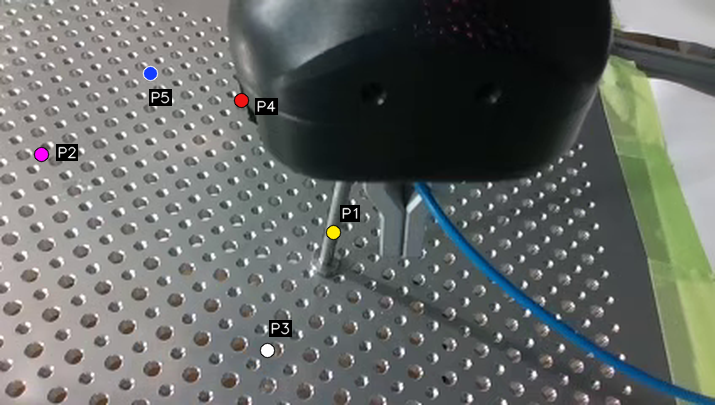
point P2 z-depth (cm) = 32.9
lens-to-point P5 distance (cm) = 38.5
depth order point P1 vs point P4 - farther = point P4
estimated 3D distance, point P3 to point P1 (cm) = 7.5
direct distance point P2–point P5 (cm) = 9.9
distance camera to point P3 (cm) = 28.5
